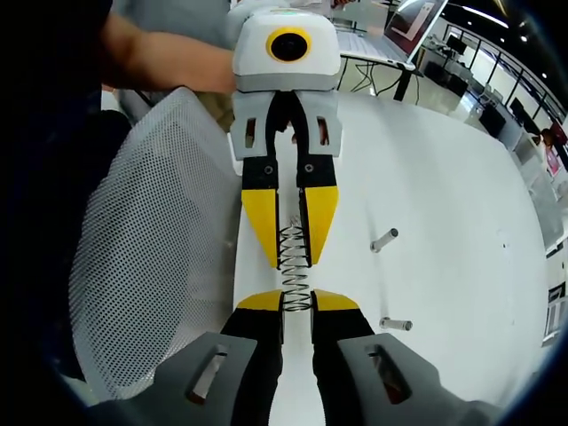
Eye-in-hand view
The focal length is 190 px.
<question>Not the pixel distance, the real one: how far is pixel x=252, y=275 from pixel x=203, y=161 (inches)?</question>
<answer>6.7 inches</answer>
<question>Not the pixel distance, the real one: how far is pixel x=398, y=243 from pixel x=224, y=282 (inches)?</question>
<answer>10.3 inches</answer>
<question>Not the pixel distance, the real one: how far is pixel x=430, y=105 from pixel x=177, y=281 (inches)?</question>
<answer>109.4 inches</answer>
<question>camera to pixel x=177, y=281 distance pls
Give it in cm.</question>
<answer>About 18.5 centimetres.</answer>
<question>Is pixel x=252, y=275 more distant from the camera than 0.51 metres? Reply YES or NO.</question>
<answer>NO</answer>
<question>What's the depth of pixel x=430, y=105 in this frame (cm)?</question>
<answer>161.5 centimetres from the camera.</answer>
